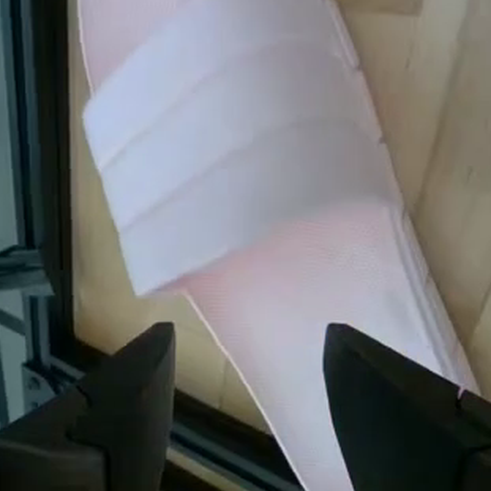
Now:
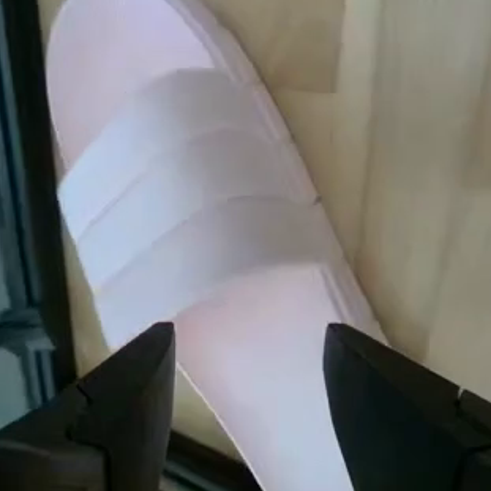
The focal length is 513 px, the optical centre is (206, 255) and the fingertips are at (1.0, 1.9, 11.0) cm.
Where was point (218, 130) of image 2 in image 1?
[290, 42]
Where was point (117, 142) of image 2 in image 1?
[159, 56]
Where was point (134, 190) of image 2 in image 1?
[174, 114]
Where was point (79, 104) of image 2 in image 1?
[114, 13]
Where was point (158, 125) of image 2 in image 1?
[218, 32]
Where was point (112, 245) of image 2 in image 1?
[142, 179]
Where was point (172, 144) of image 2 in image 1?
[234, 56]
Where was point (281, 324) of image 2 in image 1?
[324, 278]
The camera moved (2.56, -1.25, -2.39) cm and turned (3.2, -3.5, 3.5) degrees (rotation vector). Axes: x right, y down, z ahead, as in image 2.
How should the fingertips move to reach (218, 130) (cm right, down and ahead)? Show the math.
Same point in image 1: (290, 42)
Lens distortion: small
With the camera's turn undone = (290, 42) rotated by (-3.2, 3.5, -3.5) degrees = (308, 67)
Shift in x = 308 - 218 = 90 px
Pixels from centre = 308 - 206 = 102 px
Depth = (focal length * move right - pixels from centre * move ahead) / shift = (513 * 2.56 - 102 * (-2.39)) / 90 = (1313.28 - (-243.78)) / 90 = 1557.06 / 90 = 17.3 cm
Right of the camera = (x - centre x) * depth / focal length = (218 - 206) * 17.3 / 513 = 0.4 cm
Down from the camera = (y - centre y) * depth / focal length = (130 - 255) * 17.3 / 513 = -4.2 cm
From the fingertips = (right, down, depth) - fingertips = (0.4, -4.2, 17.3) - (1.0, 1.9, 11.0) = (-0.6, -6.1, 6.3) cm
Between the fingers? no
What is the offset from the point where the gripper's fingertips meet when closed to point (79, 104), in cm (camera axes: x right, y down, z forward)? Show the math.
Same point in image 1: (114, 13)
Lens distortion: small
With the camera's turn undone = (114, 13) rotated by (-3.2, 3.5, -3.5) degrees = (135, 54)
Shift in x = 135 - 79 = 56 px
Pixels from centre = 135 - 206 = -71 px
Depth = (focal length * move right - pixels from centre * move ahead) / shift = (513 * 2.56 - (-71) * (-2.39)) / 56 = (1313.28 - 169.69) / 56 = 1143.59 / 56 = 20.4 cm
Right of the camera = (x - centre x) * depth / focal length = (79 - 206) * 20.4 / 513 = -5.1 cm
Down from the camera = (y - centre y) * depth / focal length = (104 - 255) * 20.4 / 513 = -6.0 cm
From the fingertips = (right, down, depth) - fingertips = (-5.1, -6.0, 20.4) - (1.0, 1.9, 11.0) = (-6.1, -7.9, 9.4) cm
Between the fingers? no
